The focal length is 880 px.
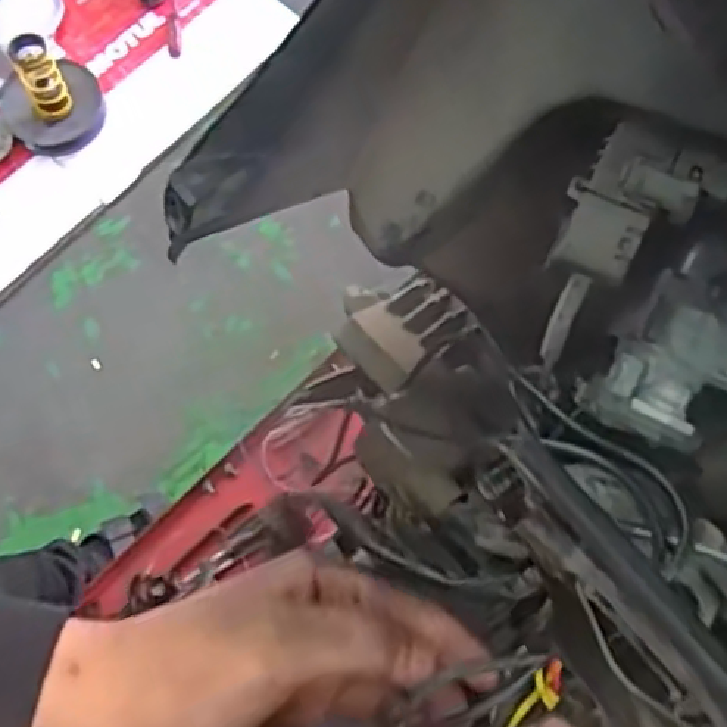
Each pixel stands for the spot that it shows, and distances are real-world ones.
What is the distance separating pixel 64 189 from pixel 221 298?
316mm

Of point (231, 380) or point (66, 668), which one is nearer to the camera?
point (66, 668)

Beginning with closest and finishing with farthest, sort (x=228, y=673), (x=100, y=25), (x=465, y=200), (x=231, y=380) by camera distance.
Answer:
(x=228, y=673) < (x=465, y=200) < (x=231, y=380) < (x=100, y=25)

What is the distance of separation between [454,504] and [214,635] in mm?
108

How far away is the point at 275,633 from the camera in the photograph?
1.005 feet

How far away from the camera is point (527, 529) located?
22.9 centimetres

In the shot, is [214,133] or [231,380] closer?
[214,133]

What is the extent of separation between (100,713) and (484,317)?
212 millimetres

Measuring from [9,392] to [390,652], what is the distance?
113.4 centimetres

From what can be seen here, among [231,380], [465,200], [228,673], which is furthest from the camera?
[231,380]

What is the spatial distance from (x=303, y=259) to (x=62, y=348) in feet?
1.29

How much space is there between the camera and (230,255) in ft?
4.53

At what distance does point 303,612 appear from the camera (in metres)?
0.32

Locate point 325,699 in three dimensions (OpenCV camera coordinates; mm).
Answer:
(-15, 131, 364)

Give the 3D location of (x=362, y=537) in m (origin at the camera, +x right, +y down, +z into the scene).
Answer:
(-0.001, 0.068, 0.361)

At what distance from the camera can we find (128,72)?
4.756 ft

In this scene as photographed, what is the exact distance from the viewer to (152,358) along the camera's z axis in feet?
4.41

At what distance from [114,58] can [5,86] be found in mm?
186

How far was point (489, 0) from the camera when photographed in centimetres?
31.0

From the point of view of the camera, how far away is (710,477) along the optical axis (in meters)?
0.33

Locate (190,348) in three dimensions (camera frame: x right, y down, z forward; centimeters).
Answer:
(-26.5, -2.5, 134.9)

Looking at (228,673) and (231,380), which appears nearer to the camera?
(228,673)

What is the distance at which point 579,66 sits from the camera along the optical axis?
0.30 m
